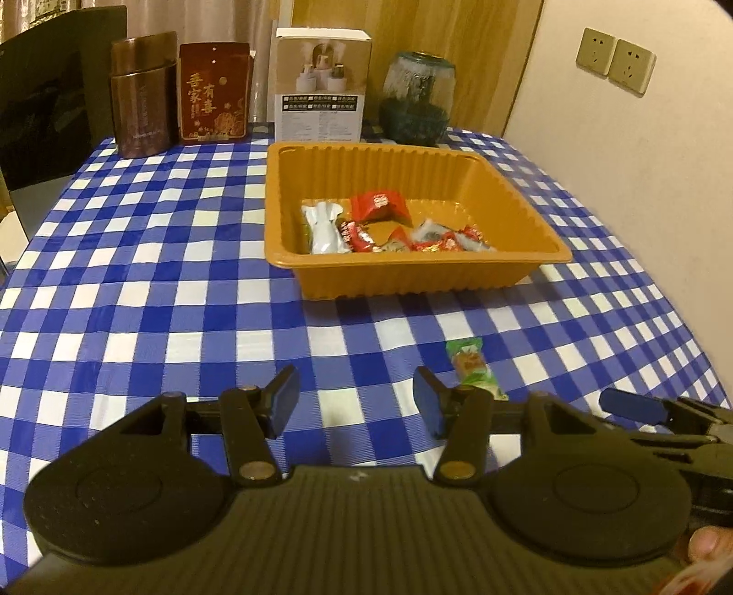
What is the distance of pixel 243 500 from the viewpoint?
5.0 cm

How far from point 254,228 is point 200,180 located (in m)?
0.135

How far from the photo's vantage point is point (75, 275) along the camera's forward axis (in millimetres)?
250

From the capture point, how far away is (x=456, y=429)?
7.6cm

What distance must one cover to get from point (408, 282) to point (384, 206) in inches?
4.51

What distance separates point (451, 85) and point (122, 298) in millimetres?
555

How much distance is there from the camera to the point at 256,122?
1.831ft

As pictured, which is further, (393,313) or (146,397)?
(393,313)

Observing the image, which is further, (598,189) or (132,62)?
(598,189)

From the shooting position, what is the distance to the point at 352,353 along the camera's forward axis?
0.254 metres

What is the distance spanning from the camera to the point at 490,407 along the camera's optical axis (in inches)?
3.37

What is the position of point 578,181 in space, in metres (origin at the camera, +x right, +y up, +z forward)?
(0.422, 0.206, 0.531)

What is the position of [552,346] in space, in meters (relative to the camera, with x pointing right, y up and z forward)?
(0.183, -0.054, 0.281)

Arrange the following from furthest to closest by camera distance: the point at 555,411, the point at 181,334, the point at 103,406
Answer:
the point at 181,334 > the point at 103,406 > the point at 555,411

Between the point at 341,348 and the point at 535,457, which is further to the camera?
the point at 341,348

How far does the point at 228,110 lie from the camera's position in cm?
44.0

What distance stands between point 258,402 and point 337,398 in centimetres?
13.8

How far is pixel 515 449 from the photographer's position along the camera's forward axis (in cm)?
20.7

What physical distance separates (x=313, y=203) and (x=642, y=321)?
447mm

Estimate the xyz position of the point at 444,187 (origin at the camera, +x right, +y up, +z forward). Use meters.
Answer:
(0.112, 0.132, 0.420)

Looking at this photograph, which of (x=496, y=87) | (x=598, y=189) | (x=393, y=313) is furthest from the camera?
(x=496, y=87)

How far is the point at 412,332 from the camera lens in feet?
0.898

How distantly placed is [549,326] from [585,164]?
412 millimetres
